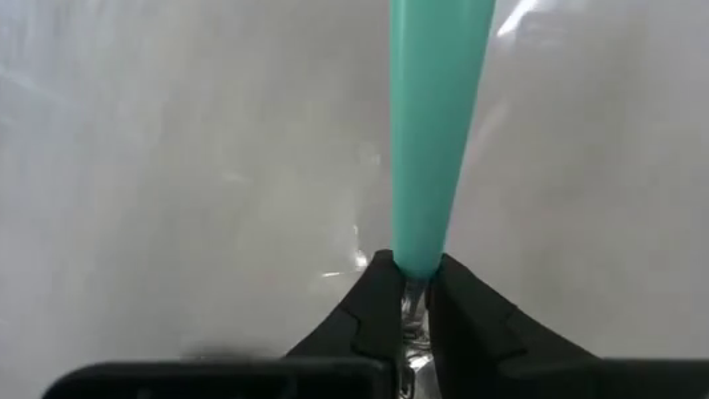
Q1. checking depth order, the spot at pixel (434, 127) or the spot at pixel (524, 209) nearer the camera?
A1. The spot at pixel (434, 127).

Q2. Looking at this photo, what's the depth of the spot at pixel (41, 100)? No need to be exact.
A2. About 133 mm.

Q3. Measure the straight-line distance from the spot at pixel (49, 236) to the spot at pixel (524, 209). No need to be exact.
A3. About 169 mm.

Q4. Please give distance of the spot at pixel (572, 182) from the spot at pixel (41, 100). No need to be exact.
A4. About 165 mm.

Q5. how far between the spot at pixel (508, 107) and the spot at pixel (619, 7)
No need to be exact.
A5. About 36 mm.

